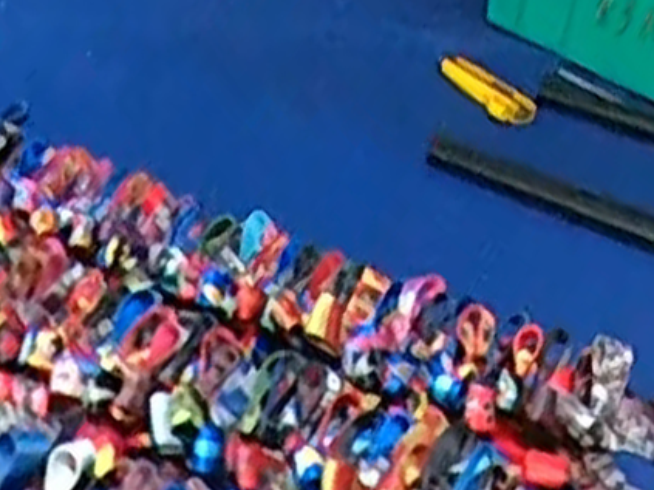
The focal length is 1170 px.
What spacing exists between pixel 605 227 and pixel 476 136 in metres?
0.277

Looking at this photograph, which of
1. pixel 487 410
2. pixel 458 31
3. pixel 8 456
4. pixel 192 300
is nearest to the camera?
pixel 8 456

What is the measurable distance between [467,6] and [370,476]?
0.691m

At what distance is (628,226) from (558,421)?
10.21 inches

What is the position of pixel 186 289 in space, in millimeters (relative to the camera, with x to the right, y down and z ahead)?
(-80, 26, 676)

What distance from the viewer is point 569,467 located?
59.5 cm

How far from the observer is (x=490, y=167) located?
0.898m

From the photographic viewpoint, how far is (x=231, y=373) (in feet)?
2.025

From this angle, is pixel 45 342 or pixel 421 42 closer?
pixel 45 342

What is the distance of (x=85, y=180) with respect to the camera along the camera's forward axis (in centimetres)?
80.2

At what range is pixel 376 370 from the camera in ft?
2.035

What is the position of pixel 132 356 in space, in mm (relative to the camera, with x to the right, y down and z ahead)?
(-104, 60, 642)

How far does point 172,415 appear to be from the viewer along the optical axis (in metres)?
0.560

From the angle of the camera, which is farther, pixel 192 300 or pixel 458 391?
pixel 192 300

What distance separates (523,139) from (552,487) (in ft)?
1.648

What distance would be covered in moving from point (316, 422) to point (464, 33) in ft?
2.034

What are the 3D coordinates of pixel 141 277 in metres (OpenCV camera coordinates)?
(-0.109, 0.019, 0.703)

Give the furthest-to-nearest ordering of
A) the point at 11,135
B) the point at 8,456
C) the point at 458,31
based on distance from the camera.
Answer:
1. the point at 458,31
2. the point at 11,135
3. the point at 8,456

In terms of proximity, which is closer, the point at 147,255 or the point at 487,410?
the point at 487,410

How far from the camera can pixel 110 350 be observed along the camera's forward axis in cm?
63.9

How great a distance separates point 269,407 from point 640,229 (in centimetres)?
34.9

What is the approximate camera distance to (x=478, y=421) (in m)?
0.591

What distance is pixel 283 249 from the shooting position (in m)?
0.731
